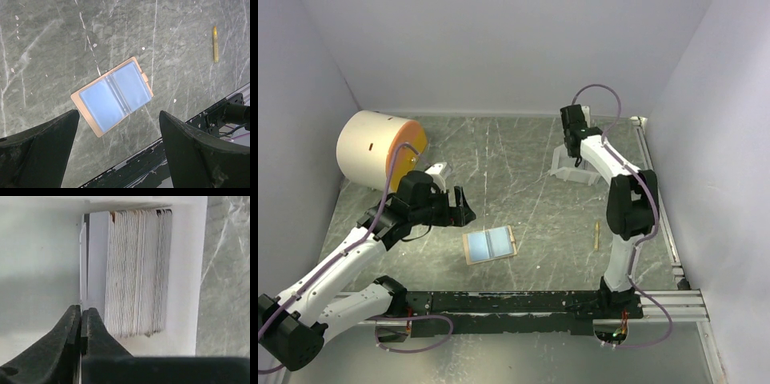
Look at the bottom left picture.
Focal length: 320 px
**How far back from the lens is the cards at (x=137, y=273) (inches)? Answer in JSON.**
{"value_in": 8}

